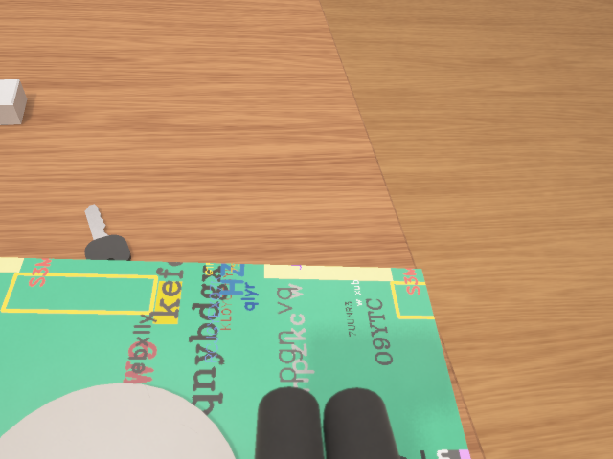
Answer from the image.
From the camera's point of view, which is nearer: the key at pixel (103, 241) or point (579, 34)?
key at pixel (103, 241)
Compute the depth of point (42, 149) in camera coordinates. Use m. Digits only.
0.246
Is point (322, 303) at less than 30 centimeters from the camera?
Yes
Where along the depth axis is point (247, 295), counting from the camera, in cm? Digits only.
19.1
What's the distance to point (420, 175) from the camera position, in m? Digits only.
1.522
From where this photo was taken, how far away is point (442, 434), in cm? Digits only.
16.8
